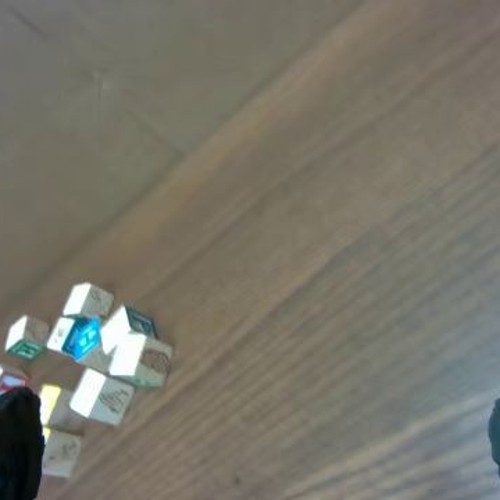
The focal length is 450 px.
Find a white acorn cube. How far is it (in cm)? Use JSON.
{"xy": [103, 395], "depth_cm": 33.3}
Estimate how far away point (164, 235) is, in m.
0.449
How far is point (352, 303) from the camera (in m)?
0.269
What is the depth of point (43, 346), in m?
0.481
